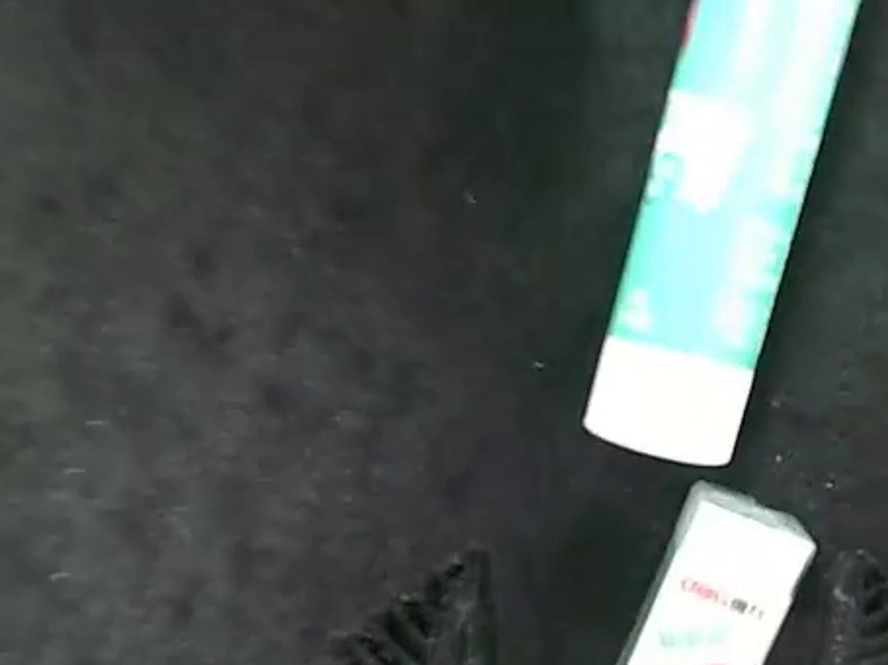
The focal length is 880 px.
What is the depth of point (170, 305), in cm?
14.0
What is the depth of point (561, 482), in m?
0.137
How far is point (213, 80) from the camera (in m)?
0.133
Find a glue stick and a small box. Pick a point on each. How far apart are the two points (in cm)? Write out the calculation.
Glue stick: pixel (762, 59), depth: about 10.8 cm
Small box: pixel (736, 556), depth: about 12.1 cm
Offset in the image plane: about 6.2 cm
Depth offset = 12.1 - 10.8 = 1.3 cm
Distance = sqrt(offset in the image plane^2 + depth offset^2) = sqrt(6.2^2 + 1.3^2) = 6.3 cm
